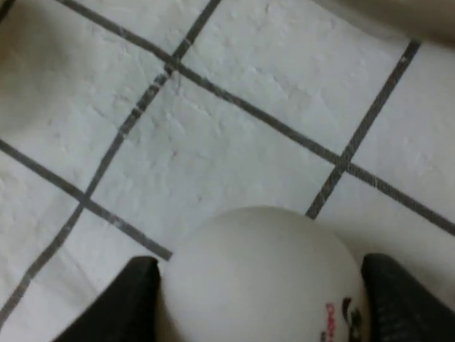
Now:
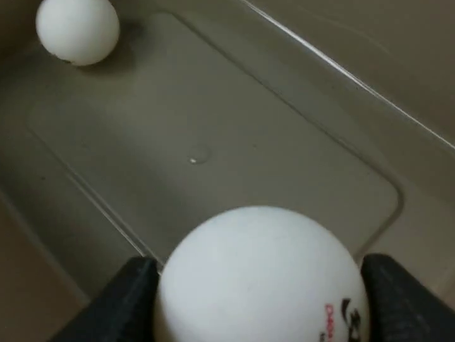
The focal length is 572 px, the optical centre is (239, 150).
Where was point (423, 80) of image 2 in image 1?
out of view
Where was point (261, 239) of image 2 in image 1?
moved
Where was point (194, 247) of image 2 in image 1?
moved
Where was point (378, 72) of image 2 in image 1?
out of view
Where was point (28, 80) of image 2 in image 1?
out of view
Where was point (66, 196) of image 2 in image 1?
out of view
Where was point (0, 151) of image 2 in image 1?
out of view
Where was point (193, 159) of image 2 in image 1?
out of view
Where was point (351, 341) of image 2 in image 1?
on the gripper
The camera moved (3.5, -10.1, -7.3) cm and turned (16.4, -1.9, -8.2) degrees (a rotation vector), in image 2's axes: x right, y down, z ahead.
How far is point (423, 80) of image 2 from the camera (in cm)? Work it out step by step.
Match in image 1: out of view, so can't triangulate
Depth by eye ≈ 26.3 cm
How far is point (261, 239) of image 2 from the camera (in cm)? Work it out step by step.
Match in image 1: it moved, so can't triangulate
Depth by eye ≈ 10.1 cm
